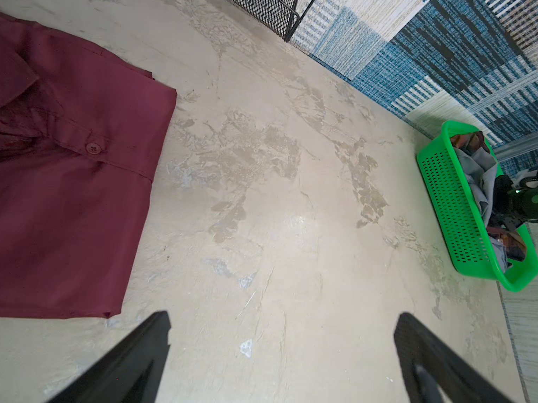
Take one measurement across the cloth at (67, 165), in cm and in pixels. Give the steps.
Real span ≈ 26.8 cm
Edges: (67, 34), (67, 317)
Span in the image = 317 - 34 = 283 px
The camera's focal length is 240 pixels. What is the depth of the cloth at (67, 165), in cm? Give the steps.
Depth = focal length · real span / span in the image = 240 · 26.8 / 283 = 22.7 cm
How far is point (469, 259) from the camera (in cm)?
53.9
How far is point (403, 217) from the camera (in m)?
0.52
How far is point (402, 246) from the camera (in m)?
0.49
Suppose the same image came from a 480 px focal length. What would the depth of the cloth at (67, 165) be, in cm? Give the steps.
Depth = focal length · real span / span in the image = 480 · 26.8 / 283 = 45.5 cm
